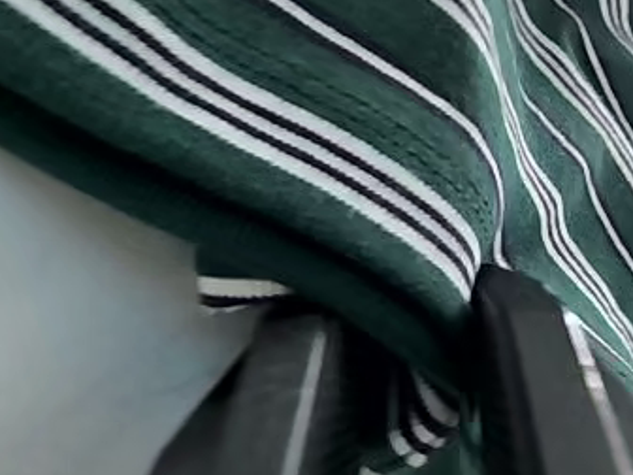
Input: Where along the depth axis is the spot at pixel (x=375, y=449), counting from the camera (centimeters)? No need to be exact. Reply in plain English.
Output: From where the picture was taken, the spot at pixel (x=375, y=449) is about 8 centimeters away.
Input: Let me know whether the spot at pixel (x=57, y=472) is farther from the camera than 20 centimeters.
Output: No
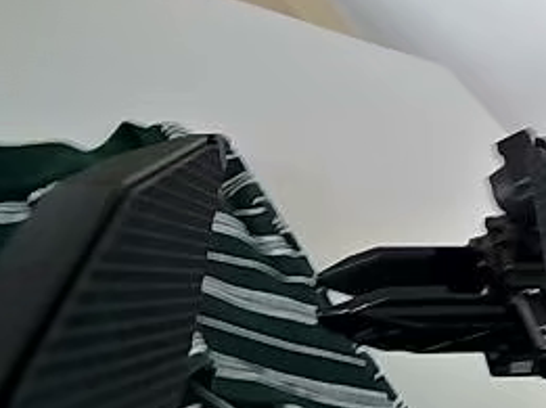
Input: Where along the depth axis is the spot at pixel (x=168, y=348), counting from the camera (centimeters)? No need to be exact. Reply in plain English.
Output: From where the picture was taken, the spot at pixel (x=168, y=348) is about 9 centimeters away.
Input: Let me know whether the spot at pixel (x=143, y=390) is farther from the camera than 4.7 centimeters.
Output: Yes
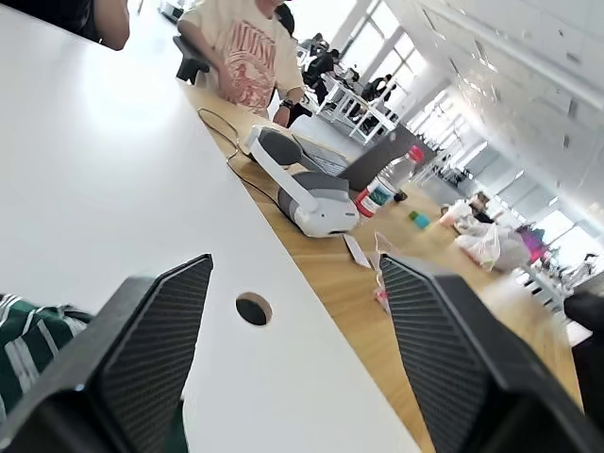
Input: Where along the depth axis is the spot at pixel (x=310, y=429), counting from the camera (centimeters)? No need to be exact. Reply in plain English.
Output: From where the picture was taken, the spot at pixel (x=310, y=429) is about 27 centimeters away.
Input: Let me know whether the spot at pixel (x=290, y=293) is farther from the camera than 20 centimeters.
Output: Yes
